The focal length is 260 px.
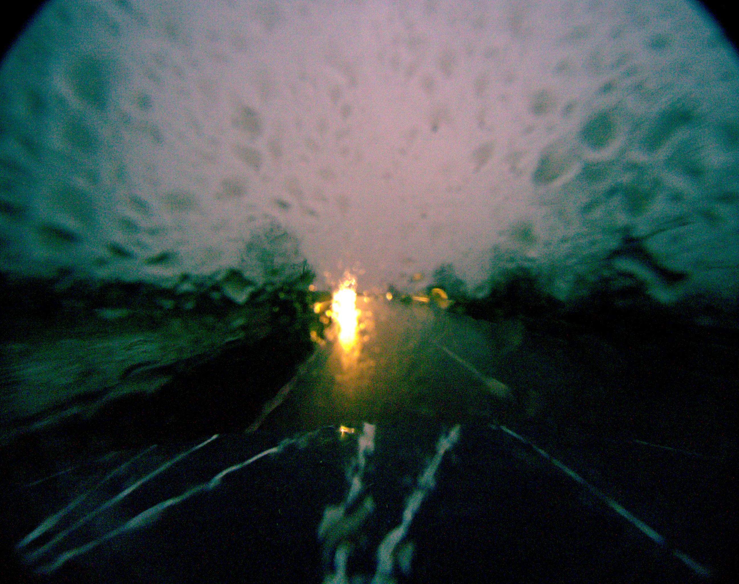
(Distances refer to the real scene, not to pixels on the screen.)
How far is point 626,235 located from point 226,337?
119ft

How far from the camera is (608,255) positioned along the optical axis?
76.5ft

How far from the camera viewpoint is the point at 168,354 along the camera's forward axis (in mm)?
17027

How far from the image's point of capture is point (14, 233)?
15.5 feet

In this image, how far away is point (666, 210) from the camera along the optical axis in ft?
65.7

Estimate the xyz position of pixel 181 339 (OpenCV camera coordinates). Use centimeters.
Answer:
(-1741, 410, 2384)

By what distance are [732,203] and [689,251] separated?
3.58 m

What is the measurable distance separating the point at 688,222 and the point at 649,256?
3.12 metres

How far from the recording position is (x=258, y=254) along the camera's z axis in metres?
17.1

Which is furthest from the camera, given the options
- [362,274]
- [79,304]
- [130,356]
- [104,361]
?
[130,356]

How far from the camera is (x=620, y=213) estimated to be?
79.5 ft

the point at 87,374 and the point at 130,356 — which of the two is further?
the point at 130,356

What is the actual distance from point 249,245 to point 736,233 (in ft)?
112

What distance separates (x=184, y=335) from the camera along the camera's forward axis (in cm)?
2669

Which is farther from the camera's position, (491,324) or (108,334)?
(108,334)

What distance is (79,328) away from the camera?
106ft

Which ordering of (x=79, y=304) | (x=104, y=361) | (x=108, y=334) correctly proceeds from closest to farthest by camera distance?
(x=79, y=304)
(x=104, y=361)
(x=108, y=334)

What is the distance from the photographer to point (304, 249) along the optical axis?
18.9 meters

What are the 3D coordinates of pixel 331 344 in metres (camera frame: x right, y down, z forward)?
(-1.26, 1.59, 8.30)

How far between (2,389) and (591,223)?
1501 inches

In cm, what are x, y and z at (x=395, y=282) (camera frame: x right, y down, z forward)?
(608, -312, 6504)

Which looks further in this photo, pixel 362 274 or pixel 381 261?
pixel 362 274

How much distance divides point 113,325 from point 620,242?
59086 millimetres
